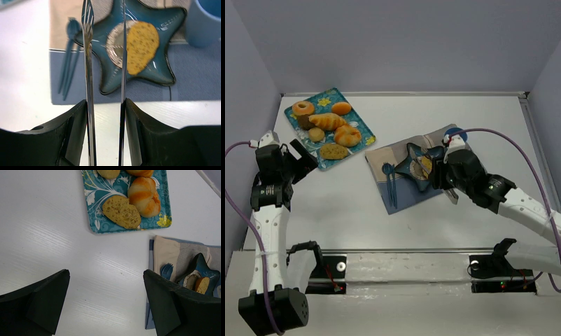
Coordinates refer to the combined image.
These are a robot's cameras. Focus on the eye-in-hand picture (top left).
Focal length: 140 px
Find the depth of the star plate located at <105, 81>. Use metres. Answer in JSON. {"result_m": 0.274}
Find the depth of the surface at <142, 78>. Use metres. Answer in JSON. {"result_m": 0.266}
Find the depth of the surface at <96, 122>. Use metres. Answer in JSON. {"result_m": 0.305}
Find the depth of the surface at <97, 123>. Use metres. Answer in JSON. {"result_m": 0.305}
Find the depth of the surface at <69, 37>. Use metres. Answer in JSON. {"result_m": 0.318}
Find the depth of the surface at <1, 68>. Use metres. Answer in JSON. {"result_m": 0.363}
